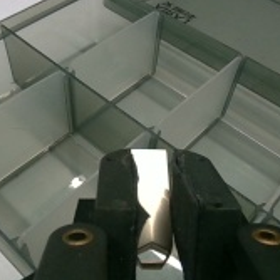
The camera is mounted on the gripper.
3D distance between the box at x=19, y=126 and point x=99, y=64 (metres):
0.050
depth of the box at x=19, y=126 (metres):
0.151
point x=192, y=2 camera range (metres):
0.264
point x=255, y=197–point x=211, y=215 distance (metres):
0.108
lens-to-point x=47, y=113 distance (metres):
0.161
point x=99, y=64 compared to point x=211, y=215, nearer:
point x=211, y=215
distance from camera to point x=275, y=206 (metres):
0.167
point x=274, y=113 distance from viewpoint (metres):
0.179
